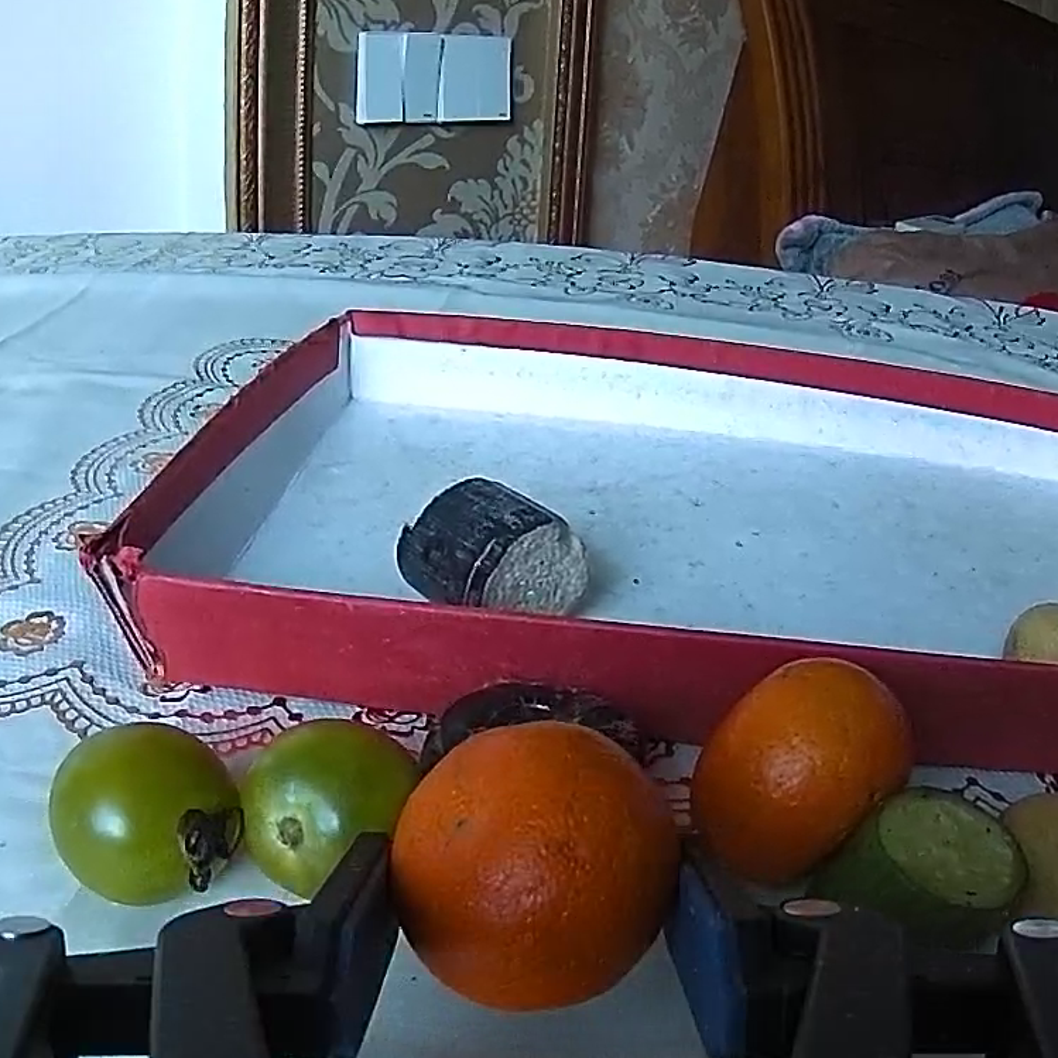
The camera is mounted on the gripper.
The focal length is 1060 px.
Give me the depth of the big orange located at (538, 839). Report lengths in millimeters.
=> 130 millimeters.
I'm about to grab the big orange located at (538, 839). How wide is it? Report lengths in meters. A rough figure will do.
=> 0.04 meters.
